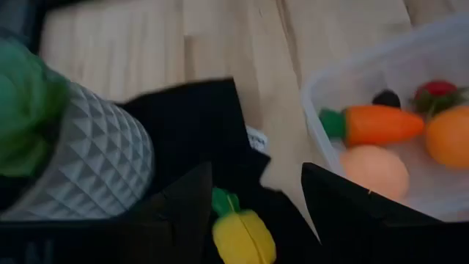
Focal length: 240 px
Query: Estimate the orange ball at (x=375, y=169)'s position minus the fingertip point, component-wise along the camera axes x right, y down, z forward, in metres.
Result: (0.106, 0.010, 0.087)
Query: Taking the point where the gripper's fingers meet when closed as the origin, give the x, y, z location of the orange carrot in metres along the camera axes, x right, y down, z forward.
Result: (0.122, -0.028, 0.110)
